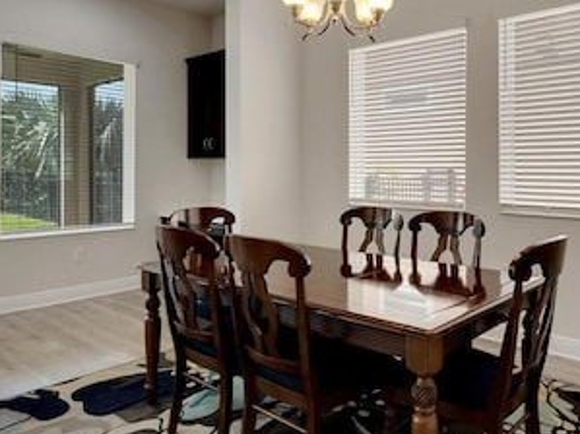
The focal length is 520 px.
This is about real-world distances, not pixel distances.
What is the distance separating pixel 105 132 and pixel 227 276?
3853mm

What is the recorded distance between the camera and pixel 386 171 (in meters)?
4.22

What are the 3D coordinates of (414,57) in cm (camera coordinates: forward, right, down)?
(393, 99, -127)

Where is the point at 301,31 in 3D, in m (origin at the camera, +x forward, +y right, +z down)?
(4.70, 0.13, -1.73)

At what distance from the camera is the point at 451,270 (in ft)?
7.79

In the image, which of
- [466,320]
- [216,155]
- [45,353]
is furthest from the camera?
[216,155]

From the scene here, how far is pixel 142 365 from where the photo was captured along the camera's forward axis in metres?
3.52

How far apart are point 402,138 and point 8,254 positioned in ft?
11.4

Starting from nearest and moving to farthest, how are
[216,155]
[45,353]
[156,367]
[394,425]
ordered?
[394,425] → [156,367] → [45,353] → [216,155]

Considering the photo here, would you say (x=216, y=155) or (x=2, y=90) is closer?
(x=2, y=90)

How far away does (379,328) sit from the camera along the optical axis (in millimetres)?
1712

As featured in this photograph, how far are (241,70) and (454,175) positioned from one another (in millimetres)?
1946

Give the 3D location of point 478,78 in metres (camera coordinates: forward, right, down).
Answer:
(3.50, 1.35, -0.99)

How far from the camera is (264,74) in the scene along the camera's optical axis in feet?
14.7

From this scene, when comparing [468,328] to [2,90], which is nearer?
[468,328]

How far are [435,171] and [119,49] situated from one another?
134 inches

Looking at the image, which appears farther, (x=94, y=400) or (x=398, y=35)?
(x=398, y=35)

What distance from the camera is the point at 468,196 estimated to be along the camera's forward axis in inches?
144

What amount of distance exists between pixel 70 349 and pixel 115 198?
6.56 ft

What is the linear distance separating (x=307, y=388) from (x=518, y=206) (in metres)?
2.25

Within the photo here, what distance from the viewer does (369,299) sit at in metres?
1.96

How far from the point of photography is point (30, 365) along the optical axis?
361cm

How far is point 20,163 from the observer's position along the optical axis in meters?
4.91
